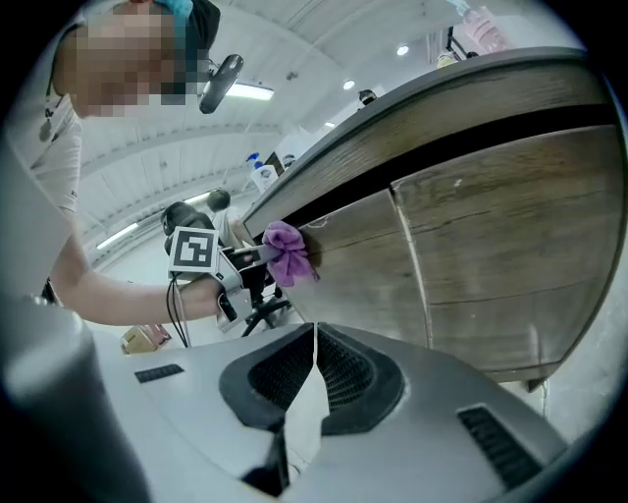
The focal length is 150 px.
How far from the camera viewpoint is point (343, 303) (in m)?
0.319

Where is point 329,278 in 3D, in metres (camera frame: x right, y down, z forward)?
(0.030, 0.058, 0.307)

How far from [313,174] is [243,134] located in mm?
3219

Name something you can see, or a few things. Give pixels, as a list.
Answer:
- wood-grain cabinet doors [491,225]

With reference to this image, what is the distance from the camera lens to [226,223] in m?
0.931

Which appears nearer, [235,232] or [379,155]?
[379,155]

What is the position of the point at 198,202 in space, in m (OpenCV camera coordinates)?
(-3.201, -1.326, 3.376)

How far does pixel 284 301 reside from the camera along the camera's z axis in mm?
1232

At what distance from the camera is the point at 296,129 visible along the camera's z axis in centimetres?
264.6

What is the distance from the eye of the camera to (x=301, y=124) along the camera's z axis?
2.851 m

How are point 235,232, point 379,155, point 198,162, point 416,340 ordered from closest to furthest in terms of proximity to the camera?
point 379,155 < point 416,340 < point 235,232 < point 198,162

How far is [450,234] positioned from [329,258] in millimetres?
198

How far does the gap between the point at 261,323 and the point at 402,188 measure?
1471 mm

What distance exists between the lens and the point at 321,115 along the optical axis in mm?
2632

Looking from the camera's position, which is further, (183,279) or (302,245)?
(302,245)

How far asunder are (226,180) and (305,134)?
234.6 centimetres

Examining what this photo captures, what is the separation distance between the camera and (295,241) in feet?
0.910

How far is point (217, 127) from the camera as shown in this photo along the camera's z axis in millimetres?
1840
